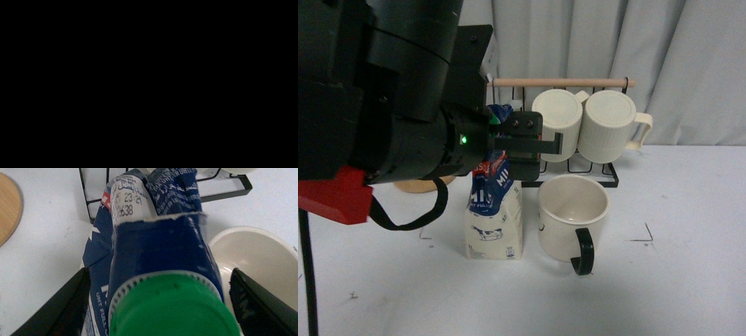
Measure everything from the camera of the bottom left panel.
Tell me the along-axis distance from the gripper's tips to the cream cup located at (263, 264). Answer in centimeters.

9.8 cm

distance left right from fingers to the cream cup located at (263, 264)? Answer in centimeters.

11.8 cm to the right

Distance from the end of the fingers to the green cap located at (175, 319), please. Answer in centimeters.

4.7 cm

